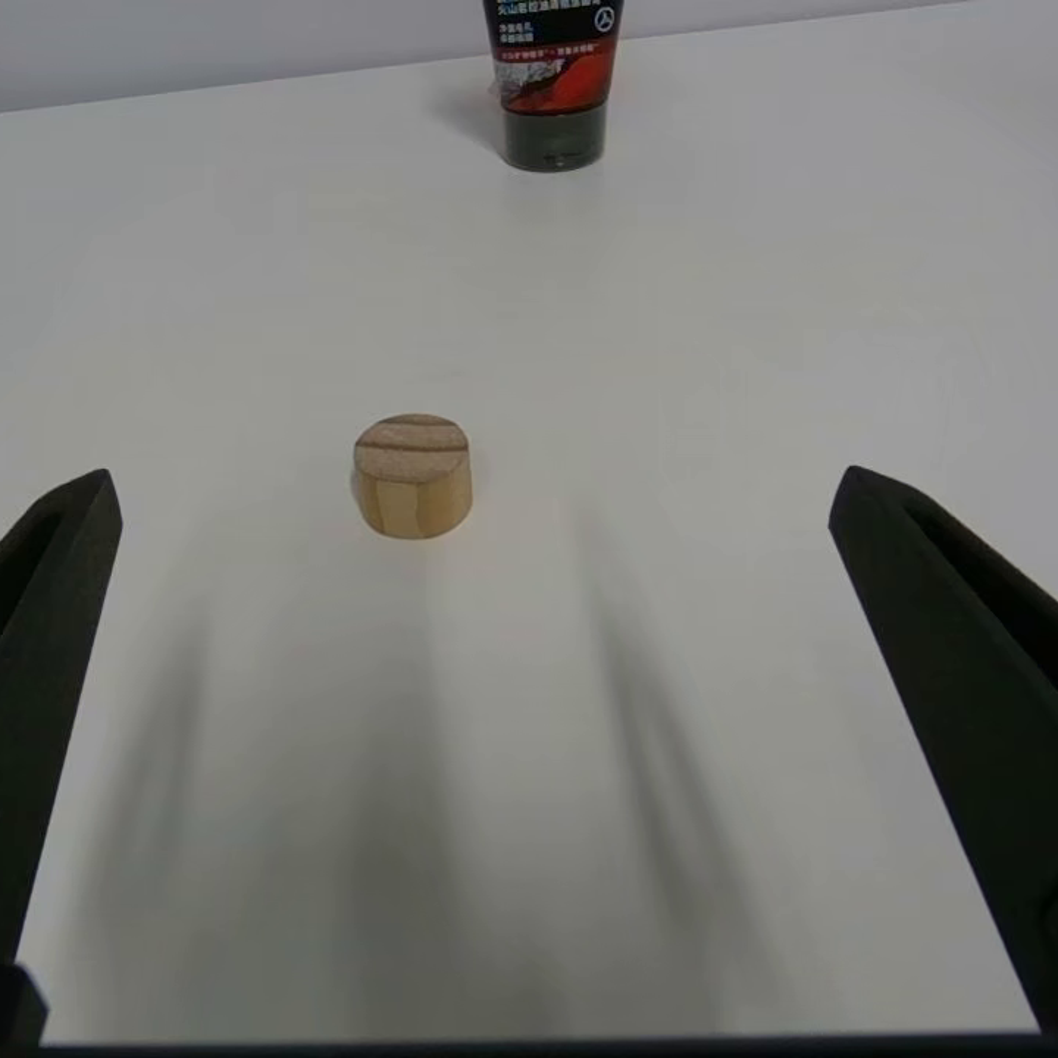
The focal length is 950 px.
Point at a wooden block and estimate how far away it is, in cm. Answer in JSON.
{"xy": [412, 450], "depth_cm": 25.8}
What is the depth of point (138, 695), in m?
0.233
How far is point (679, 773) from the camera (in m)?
0.203
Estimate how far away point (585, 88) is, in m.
0.408
